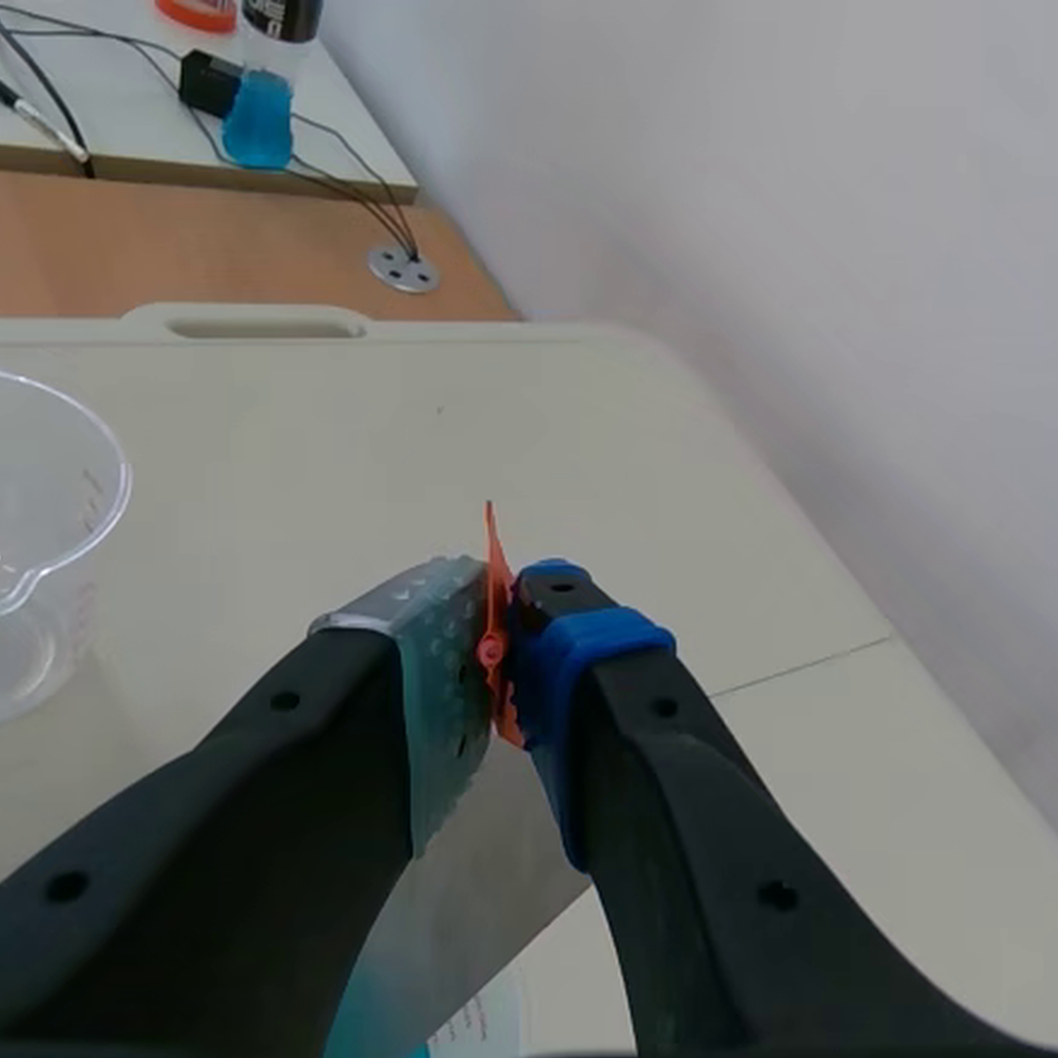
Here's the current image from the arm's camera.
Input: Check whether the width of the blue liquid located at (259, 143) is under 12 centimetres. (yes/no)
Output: Yes.
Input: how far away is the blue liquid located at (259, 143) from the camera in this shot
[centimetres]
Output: 94.3
